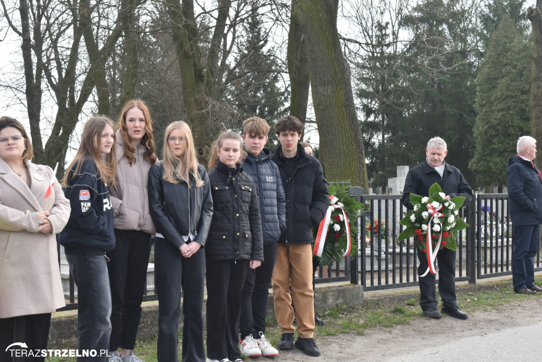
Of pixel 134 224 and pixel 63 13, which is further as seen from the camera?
pixel 63 13

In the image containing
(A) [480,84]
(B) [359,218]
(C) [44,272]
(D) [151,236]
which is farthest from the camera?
(A) [480,84]

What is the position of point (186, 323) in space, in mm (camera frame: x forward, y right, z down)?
(4328, -691, 1168)

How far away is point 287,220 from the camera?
17.0ft

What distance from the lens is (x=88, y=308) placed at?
12.6 feet

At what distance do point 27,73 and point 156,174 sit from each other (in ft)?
40.6

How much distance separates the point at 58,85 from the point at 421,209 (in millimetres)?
13129

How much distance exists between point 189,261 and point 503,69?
115ft

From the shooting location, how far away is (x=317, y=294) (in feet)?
21.2

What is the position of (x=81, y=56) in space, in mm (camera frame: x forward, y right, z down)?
(15281, -5472, -3589)

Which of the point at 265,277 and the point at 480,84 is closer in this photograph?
the point at 265,277

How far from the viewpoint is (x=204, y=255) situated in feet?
14.3

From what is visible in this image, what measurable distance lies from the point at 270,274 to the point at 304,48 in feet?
29.5

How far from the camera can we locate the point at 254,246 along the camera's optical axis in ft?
15.1

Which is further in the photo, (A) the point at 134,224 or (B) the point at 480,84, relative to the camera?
(B) the point at 480,84

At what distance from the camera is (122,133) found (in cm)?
446

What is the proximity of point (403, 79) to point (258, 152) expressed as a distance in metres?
14.3

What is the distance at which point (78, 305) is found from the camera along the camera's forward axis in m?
3.90

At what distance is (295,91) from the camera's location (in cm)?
1311

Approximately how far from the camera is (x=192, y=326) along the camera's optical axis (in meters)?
4.29

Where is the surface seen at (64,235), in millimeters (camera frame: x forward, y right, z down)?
(3902, -1526, 401)

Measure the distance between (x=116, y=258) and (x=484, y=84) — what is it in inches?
1400

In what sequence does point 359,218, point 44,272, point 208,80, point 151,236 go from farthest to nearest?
point 208,80 > point 359,218 > point 151,236 > point 44,272
